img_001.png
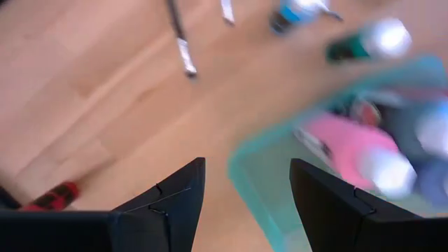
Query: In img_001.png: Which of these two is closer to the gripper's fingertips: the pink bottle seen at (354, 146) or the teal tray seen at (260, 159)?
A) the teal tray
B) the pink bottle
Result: B) the pink bottle
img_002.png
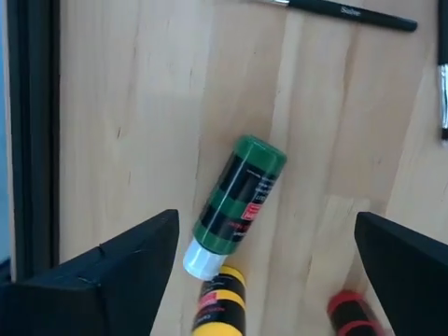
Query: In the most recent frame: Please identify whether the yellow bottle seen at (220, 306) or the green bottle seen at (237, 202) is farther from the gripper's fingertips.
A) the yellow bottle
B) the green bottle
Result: A) the yellow bottle
